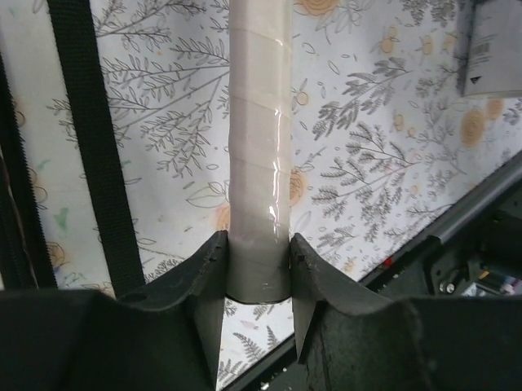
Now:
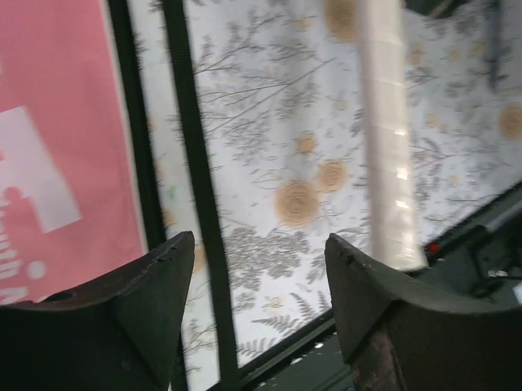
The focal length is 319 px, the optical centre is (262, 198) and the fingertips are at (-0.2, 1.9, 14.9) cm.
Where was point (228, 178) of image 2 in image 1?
[151, 195]
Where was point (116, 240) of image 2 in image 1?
out of view
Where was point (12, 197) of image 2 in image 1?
out of view
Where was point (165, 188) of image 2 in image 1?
[50, 212]
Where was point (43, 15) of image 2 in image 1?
out of view
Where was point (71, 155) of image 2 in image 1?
out of view
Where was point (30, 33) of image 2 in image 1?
out of view
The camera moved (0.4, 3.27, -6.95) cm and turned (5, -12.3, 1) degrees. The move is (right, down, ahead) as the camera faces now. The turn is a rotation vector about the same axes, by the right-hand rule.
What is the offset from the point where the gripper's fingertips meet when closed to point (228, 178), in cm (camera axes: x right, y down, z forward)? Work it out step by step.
In image 1: (151, 195)
Lens distortion: small
With the camera's turn undone = (151, 195) rotated by (-5, 12.3, -1) degrees = (223, 224)
Parallax in y = 224 - 178 = 46 px
Pixels from centre = 224 - 198 = 26 px
Depth = (focal length × move down - pixels from centre × move ahead) / parallax = (319 × 3.27 - 26 × (-6.95)) / 46 = (1043.13 - (-180.7)) / 46 = 1223.83 / 46 = 26.6 cm
Right of the camera = (x - centre x) × depth / focal length = (228 - 262) × 26.6 / 319 = -2.8 cm
Down from the camera = (y - centre y) × depth / focal length = (178 - 198) × 26.6 / 319 = -1.7 cm
Offset = (right, down, depth) - fingertips = (-2.8, -1.7, 26.6) - (-0.2, 1.9, 14.9) = (-2.6, -3.6, 11.7) cm
If I closed now, would that point be between the fingertips? no
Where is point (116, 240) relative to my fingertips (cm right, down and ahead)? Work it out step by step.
In image 1: out of view, so can't triangulate
Estimated depth ≈ 22.9 cm
Right of the camera = (x - centre x) × depth / focal length = (116 - 262) × 22.9 / 319 = -10.5 cm
Down from the camera = (y - centre y) × depth / focal length = (240 - 198) × 22.9 / 319 = 3.0 cm
Offset = (right, down, depth) - fingertips = (-10.5, 3.0, 22.9) - (-0.2, 1.9, 14.9) = (-10.3, 1.1, 8.0) cm
If I closed now, would that point be between the fingertips? no
